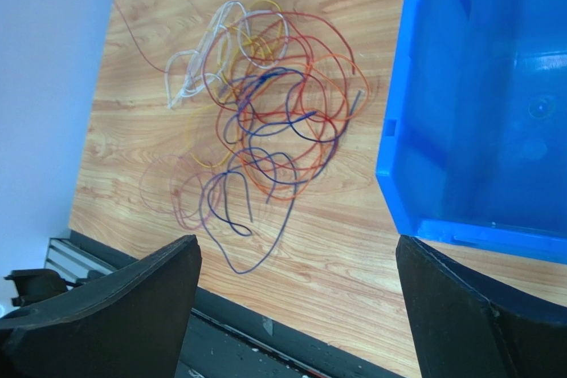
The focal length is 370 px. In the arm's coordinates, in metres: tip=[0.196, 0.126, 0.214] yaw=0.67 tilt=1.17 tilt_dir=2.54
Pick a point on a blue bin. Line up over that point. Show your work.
Blue bin: pixel (522, 163)
Where the gripper would land: (436, 255)
Error right in the image ≈ 0.071 m
Error up in the image ≈ 0.069 m
Image right, in the arm's axes = (cos(yaw), sin(yaw)) = (cos(0.67), sin(0.67)) = (0.784, 0.621)
Image up, in the arm's axes = (-sin(yaw), cos(yaw)) = (-0.621, 0.784)
Move = error right · image right + error up · image up = 0.071 · (0.784, 0.621) + 0.069 · (-0.621, 0.784) = (0.013, 0.098) m
New position = tip + move = (0.196, 0.126) + (0.013, 0.098) = (0.209, 0.224) m
Distance to move = √(0.013² + 0.098²) = 0.099 m
Lined up already (within 0.02 m)? 0.099 ≥ 0.02, so no
